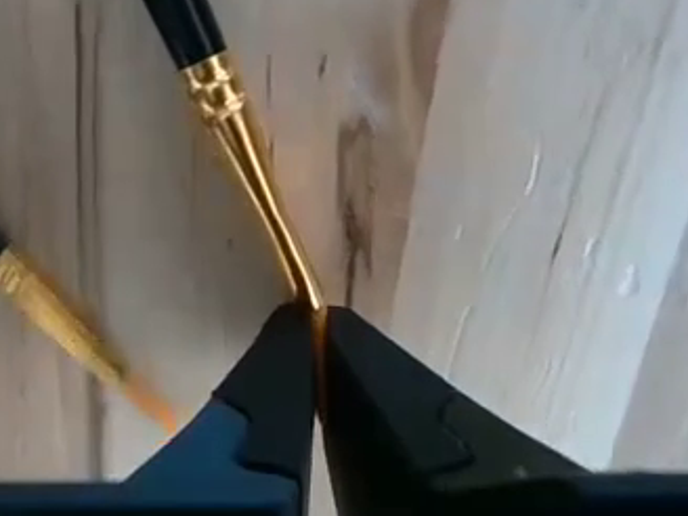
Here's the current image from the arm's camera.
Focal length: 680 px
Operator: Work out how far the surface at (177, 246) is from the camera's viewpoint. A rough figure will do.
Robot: 10 cm
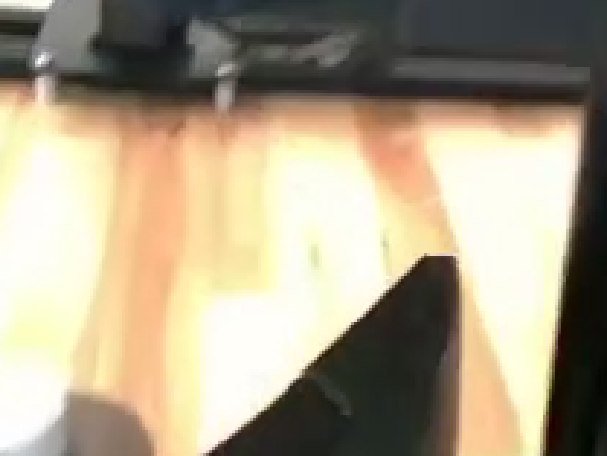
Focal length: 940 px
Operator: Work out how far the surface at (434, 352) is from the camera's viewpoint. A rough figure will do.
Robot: 8 cm
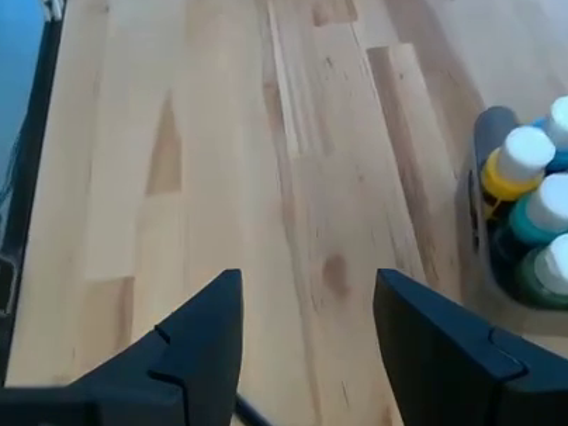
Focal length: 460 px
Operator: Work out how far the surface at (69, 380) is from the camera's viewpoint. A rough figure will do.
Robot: 32 cm
